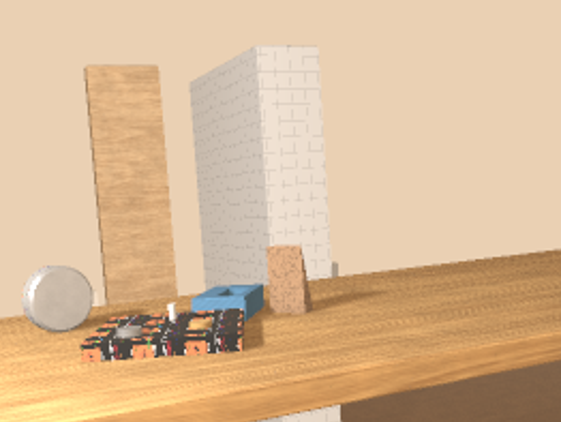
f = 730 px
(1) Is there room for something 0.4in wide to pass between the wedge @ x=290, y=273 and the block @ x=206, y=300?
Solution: Yes
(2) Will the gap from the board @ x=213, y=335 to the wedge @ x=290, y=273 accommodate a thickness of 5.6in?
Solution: No
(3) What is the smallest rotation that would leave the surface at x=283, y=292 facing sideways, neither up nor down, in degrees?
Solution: 0
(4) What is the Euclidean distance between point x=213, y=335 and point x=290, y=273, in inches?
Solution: 9.3
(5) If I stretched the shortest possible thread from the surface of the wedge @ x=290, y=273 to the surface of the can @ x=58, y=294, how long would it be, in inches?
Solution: 9.1
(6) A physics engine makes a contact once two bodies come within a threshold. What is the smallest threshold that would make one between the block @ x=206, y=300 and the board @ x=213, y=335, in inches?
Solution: 0.5
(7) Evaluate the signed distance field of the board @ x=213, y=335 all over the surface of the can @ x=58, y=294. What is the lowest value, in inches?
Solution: 2.3
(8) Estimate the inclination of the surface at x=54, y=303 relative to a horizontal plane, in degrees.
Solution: 90
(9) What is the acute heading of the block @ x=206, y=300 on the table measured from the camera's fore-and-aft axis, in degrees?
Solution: 9
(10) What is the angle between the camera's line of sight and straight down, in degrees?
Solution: 89
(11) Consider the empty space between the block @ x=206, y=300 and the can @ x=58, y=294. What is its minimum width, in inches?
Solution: 5.2
